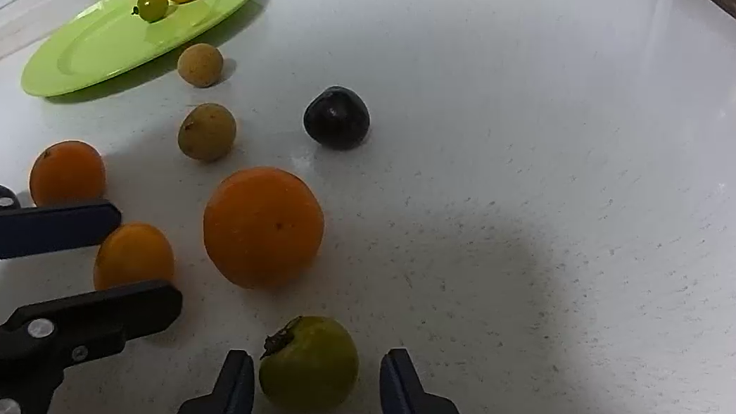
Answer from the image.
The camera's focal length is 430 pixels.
Does the dark fruit located at 335,117 surpass 0.06 m in width? No.
Ignore everything else; how wide is the yellow-green fruit located at 308,369? Around 0.027 m.
The dark fruit located at 335,117 to the yellow-green fruit located at 308,369, how far? Around 0.109 m.
